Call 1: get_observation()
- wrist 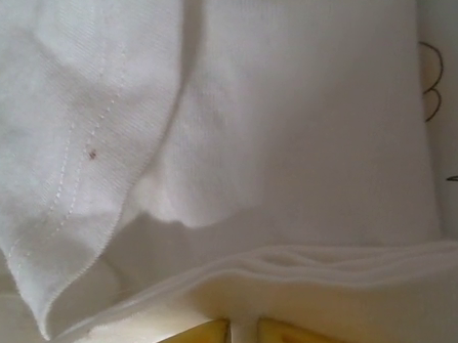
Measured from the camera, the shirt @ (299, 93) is 7.1cm away.
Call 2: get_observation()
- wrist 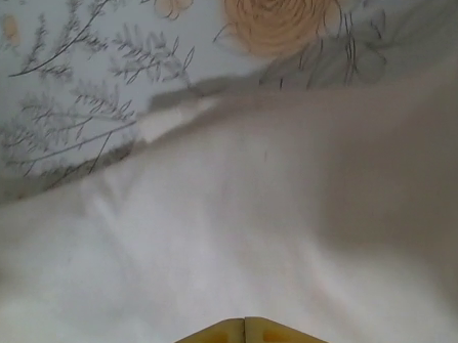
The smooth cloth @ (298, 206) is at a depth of 13.0cm.
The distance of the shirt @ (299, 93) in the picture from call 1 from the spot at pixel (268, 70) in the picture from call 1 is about 0.7cm.
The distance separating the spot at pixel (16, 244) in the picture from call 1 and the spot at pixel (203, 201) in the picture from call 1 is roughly 4.9cm.
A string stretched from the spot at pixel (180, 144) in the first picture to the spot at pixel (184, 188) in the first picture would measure 1.0cm.
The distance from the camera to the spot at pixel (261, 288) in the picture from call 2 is 14.0cm.
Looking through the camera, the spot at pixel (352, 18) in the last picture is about 12.1cm away.
